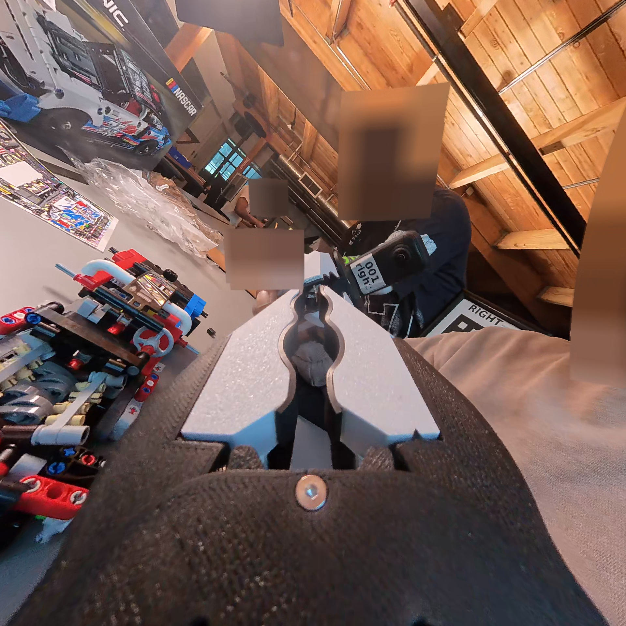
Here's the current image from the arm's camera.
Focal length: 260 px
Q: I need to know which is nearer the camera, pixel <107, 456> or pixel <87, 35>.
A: Pixel <107, 456>
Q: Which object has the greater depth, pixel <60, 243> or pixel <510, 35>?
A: Pixel <510, 35>
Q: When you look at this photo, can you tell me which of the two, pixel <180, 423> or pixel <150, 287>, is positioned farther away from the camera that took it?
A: Pixel <150, 287>
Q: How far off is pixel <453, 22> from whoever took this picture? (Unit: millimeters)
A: 2146 mm
